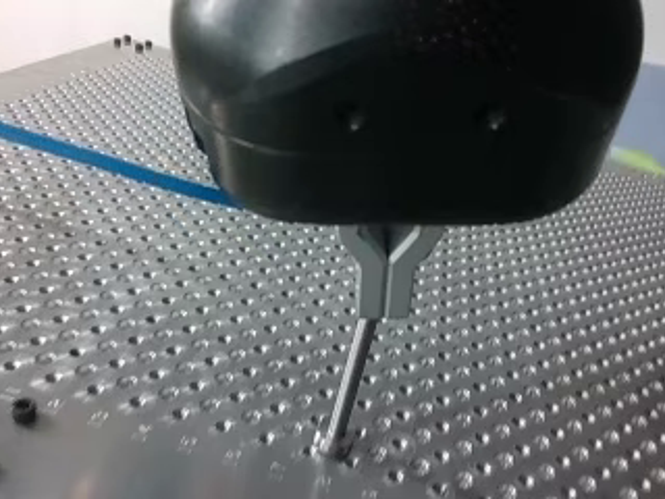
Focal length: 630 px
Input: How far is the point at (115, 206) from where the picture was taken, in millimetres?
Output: 440 mm
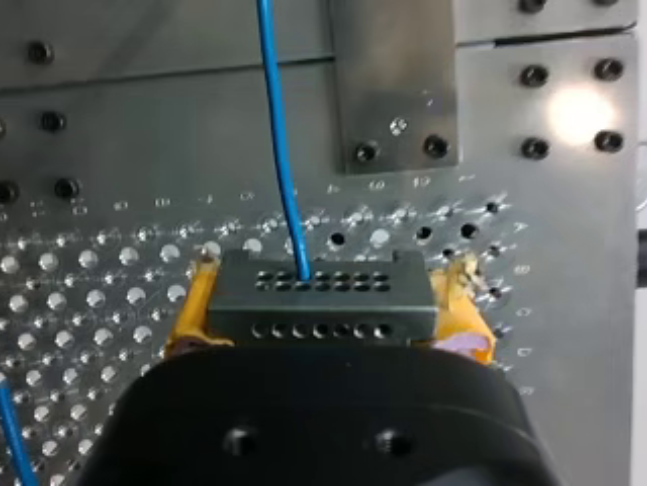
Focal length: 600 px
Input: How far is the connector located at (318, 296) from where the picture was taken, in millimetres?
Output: 119 mm
